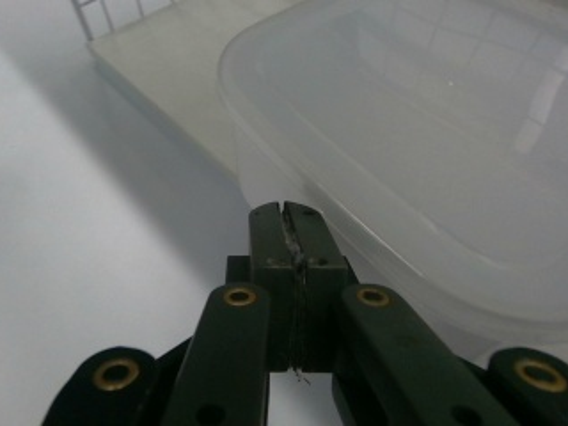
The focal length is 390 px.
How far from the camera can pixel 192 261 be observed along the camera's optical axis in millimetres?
171

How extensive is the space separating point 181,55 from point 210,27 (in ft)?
0.11

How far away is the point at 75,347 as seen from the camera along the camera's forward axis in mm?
149

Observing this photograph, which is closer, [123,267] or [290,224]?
[290,224]

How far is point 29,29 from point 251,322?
32.0 centimetres

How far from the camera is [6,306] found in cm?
15.7

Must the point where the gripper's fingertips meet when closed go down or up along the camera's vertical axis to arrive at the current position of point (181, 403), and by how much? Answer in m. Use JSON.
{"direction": "down", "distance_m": 0.018}

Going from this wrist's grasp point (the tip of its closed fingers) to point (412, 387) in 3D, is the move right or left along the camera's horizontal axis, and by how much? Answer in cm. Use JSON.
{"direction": "right", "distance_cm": 1.9}

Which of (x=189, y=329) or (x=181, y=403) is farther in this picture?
(x=189, y=329)

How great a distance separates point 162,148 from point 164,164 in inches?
0.47

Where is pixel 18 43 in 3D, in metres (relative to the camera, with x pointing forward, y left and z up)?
(0.263, 0.193, 0.124)

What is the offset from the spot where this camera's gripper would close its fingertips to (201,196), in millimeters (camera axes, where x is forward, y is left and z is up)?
(79, 40, 15)

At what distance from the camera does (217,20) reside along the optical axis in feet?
0.83

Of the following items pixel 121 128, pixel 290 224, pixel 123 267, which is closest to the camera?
pixel 290 224

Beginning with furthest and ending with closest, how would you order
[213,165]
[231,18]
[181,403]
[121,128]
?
[231,18], [121,128], [213,165], [181,403]

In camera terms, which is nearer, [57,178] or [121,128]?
[57,178]

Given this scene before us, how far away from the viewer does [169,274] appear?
0.17 meters

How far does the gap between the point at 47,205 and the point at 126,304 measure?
74mm

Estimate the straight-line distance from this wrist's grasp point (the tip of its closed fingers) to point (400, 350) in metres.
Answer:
0.06

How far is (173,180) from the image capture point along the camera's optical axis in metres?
0.20

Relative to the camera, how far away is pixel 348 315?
0.228 feet

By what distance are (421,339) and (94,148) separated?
0.20 metres

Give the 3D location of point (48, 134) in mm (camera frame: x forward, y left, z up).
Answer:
(214, 138, 46)

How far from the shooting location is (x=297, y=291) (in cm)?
8.0

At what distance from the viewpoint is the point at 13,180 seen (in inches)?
7.67

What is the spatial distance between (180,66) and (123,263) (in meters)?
0.12

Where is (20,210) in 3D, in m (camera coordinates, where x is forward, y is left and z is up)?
(0.184, 0.134, 0.001)
